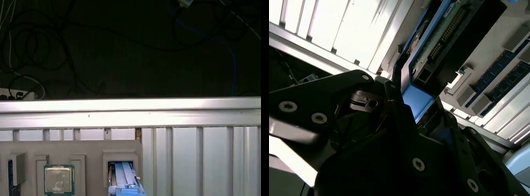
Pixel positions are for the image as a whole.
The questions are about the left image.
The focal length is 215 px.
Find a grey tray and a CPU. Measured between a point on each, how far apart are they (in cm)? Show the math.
Grey tray: at (88, 149), depth ≈ 27.0 cm
CPU: at (59, 180), depth ≈ 25.8 cm
Difference across the image ≈ 5.0 cm
Depth difference = 27.0 - 25.8 = 1.2 cm
Total distance = sqrt(difference across the image^2 + depth difference^2) = sqrt(5.0^2 + 1.2^2) = 5.1 cm
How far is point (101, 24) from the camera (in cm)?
110.1
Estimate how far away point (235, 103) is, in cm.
27.4
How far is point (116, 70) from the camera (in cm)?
110.8
